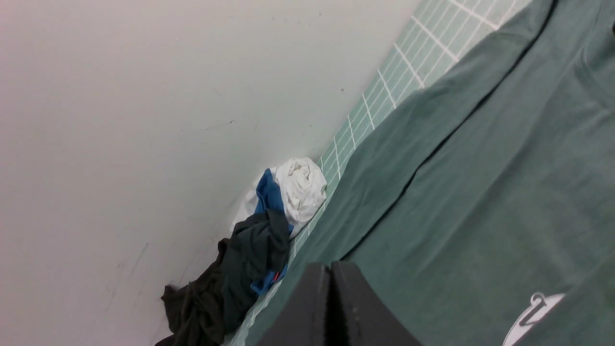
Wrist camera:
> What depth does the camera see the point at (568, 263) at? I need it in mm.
261 millimeters
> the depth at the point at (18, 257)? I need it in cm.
91.2 centimeters
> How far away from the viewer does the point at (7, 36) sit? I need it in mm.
674 millimeters
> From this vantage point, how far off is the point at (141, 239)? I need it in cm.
94.0 centimeters
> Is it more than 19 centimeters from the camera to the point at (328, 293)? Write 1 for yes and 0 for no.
0
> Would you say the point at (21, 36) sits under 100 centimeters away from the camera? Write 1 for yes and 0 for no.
1
